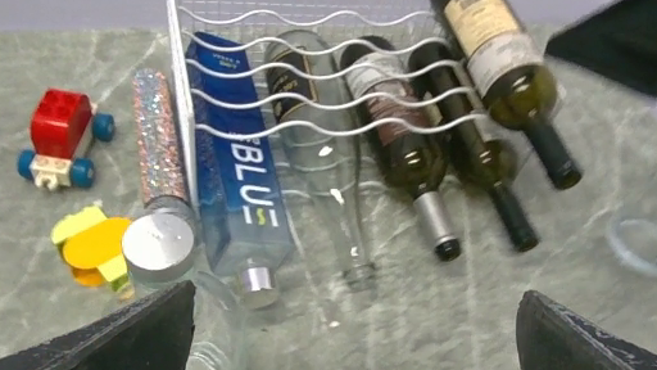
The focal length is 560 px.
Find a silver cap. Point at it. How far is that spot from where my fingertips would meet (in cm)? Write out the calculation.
Where the fingertips would meet: pixel (354, 298), depth ≈ 14.9 cm
Silver cap: pixel (157, 239), depth ≈ 26.0 cm
Forward = object depth − fingertip depth = 26.0 − 14.9 = 11.1 cm
Right of the fingertips ≈ -9.7 cm
Down from the fingertips ≈ -1.5 cm
Straight-line distance = √(forward² + right² + down²) = √(11.1² + (-9.7)² + (-1.5)²) = 14.8 cm
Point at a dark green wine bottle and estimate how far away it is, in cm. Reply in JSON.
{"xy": [512, 76], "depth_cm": 53.3}
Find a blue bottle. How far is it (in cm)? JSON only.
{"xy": [240, 201], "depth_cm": 48.2}
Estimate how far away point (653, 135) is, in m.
0.823
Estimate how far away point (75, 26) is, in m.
0.668
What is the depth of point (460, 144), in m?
0.623
